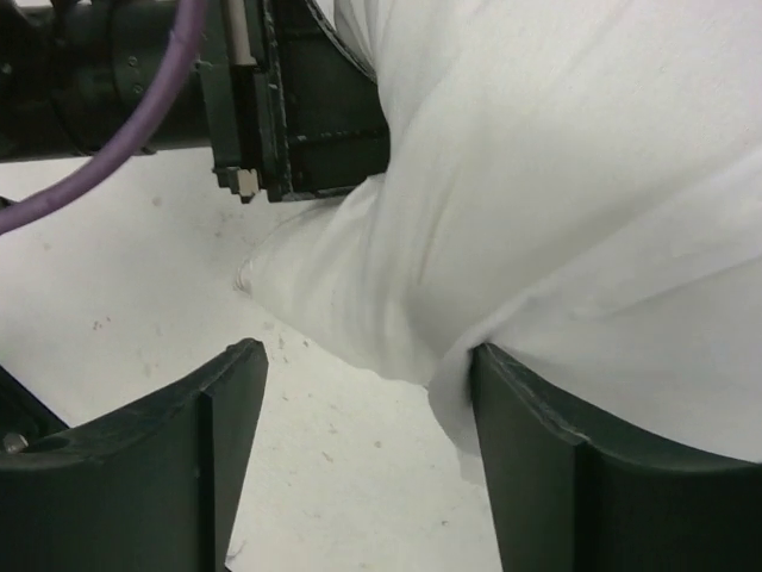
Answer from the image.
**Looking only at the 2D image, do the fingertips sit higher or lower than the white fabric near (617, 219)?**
lower

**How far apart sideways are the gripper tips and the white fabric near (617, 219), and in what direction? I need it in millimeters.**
right: 61 millimetres

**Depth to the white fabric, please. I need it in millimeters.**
120 millimetres

